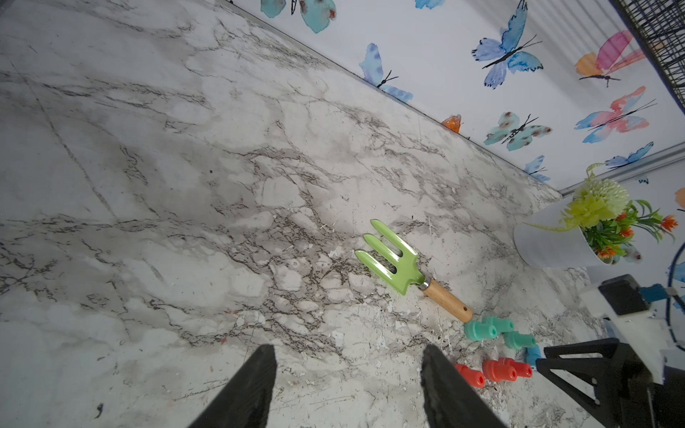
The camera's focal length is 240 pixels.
**distance camera the green garden fork at <393, 259>**
In camera coordinates, the green garden fork at <393, 259> has a depth of 33.4 cm.

**distance camera the white flower pot at <548, 248>**
In camera coordinates, the white flower pot at <548, 248> has a depth of 45.4 cm.

**distance camera the spot at <468, 171>**
In camera coordinates, the spot at <468, 171> has a depth of 51.5 cm.

**distance camera the spot at <512, 56>**
In camera coordinates, the spot at <512, 56> has a depth of 42.4 cm.

**distance camera the spot at <141, 303>**
In camera coordinates, the spot at <141, 303> has a depth of 20.2 cm.

